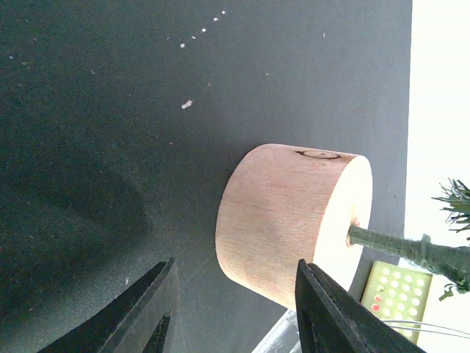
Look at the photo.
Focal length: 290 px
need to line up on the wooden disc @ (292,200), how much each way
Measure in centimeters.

2.2 to the right, then 1.3 up

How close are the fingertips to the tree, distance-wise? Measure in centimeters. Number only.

8.5

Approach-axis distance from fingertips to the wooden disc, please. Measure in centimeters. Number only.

3.0

